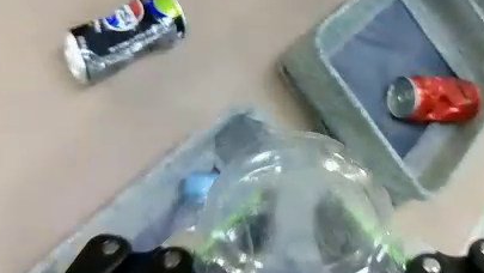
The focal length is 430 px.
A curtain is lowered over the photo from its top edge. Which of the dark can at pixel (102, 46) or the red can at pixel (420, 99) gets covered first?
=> the dark can
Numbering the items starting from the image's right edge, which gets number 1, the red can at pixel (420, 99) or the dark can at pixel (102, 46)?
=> the red can
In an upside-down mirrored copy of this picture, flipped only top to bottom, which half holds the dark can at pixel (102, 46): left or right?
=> left
